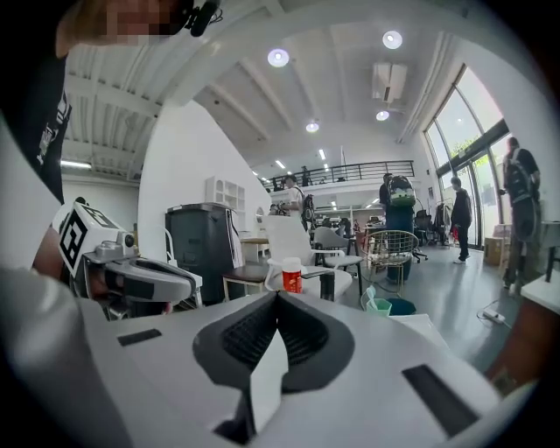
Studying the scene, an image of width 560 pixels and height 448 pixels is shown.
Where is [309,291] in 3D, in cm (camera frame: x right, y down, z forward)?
(15.5, 35.5, 66.2)

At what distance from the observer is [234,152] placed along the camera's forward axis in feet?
10.17

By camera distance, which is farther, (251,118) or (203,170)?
(251,118)

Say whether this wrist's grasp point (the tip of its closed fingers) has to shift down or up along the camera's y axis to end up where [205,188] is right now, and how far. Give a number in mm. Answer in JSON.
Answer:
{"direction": "up", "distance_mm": 780}

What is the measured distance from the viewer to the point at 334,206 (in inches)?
252.25

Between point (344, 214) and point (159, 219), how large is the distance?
255.31 inches

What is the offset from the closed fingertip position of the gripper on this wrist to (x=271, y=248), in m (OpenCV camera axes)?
(-0.051, 0.099, 0.755)

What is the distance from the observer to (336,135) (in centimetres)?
516.6

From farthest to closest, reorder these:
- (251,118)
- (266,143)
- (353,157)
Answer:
(266,143) > (353,157) > (251,118)

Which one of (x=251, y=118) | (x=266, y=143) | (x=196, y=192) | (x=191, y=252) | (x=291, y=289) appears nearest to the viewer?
(x=291, y=289)

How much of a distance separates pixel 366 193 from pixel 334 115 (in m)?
3.69

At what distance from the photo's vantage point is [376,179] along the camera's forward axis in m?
4.66

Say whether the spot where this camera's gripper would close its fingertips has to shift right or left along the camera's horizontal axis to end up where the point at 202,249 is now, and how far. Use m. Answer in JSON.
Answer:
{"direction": "left", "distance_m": 0.665}

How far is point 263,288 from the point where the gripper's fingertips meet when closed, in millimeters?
885

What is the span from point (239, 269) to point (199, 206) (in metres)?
0.69

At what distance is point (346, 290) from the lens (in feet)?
4.67

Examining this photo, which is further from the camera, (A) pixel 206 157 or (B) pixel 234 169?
(B) pixel 234 169

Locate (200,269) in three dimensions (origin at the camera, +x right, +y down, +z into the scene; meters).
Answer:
(-0.692, 0.383, 1.019)

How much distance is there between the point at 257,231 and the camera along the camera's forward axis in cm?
386.3

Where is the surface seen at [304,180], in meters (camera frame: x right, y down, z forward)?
(1.119, -2.074, 5.838)

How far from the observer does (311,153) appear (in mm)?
5844

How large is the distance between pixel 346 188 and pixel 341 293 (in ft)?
17.96

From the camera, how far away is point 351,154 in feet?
17.18

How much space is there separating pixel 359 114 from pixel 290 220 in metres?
6.30

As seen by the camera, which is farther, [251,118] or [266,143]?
[266,143]

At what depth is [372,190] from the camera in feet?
15.94

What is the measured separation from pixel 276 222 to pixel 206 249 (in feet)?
2.15
